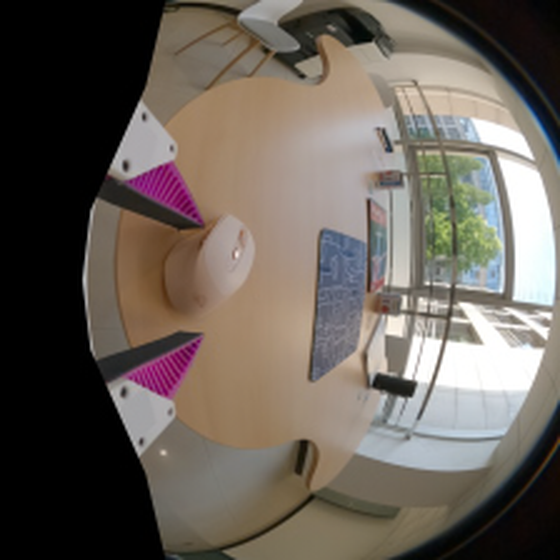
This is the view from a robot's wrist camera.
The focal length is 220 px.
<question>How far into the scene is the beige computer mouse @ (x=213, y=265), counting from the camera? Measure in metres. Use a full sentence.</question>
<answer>The distance between the lens and the beige computer mouse @ (x=213, y=265) is 0.182 meters.</answer>
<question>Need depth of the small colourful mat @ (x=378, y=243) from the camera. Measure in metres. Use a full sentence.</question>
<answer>From the viewpoint of this photo, the small colourful mat @ (x=378, y=243) is 0.647 meters away.</answer>
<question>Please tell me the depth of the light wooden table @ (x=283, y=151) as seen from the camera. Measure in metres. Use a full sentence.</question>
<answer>Looking through the camera, the light wooden table @ (x=283, y=151) is about 0.290 meters away.</answer>
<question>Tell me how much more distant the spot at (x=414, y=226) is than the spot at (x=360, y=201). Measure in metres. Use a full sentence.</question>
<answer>Taking the spot at (x=360, y=201) as the reference, the spot at (x=414, y=226) is farther away by 1.224 meters.</answer>
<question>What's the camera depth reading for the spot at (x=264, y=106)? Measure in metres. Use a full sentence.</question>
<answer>Along the camera's viewing axis, the spot at (x=264, y=106) is 0.247 meters out.</answer>
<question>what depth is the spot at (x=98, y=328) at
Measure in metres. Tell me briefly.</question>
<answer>The depth at the spot at (x=98, y=328) is 0.666 meters.</answer>
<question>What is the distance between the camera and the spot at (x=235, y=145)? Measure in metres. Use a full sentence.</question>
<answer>The range from the camera to the spot at (x=235, y=145) is 0.227 meters.</answer>
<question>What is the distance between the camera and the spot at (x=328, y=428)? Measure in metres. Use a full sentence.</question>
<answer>The range from the camera to the spot at (x=328, y=428) is 0.538 meters.</answer>
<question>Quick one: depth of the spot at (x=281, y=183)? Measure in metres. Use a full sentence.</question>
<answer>Seen from the camera, the spot at (x=281, y=183) lies at a depth of 0.294 meters.</answer>
